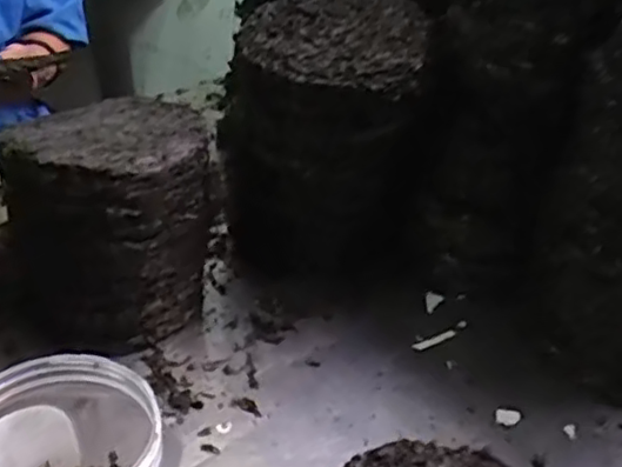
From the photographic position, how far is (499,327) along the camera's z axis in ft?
2.667

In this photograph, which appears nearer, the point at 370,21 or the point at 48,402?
the point at 48,402

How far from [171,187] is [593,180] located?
392 mm

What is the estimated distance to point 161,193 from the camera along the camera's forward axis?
2.264 feet

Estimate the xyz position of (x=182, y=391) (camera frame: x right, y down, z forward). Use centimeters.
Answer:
(-12.5, 15.4, 71.2)

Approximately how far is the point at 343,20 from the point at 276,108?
0.140 meters

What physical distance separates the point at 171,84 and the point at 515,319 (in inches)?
59.09

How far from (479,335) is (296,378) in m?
0.217

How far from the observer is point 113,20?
1992mm

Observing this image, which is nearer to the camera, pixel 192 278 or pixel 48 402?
pixel 48 402

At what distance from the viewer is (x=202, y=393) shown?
2.337 ft

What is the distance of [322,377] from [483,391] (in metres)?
0.165

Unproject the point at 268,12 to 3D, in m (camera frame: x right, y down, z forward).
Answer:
(-0.047, -0.244, 0.804)

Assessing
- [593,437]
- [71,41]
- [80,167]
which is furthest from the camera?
[71,41]

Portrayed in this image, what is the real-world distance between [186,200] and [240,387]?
0.632ft

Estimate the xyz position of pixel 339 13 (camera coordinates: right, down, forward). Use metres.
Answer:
(0.031, -0.244, 0.811)

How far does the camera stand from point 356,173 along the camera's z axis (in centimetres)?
76.5

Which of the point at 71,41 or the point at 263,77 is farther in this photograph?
the point at 71,41

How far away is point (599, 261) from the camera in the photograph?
709mm

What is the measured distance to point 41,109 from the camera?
1215 millimetres

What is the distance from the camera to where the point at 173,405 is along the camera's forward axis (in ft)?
2.264

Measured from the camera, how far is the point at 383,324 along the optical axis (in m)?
0.816

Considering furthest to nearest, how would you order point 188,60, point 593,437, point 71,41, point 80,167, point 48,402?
1. point 188,60
2. point 71,41
3. point 593,437
4. point 80,167
5. point 48,402
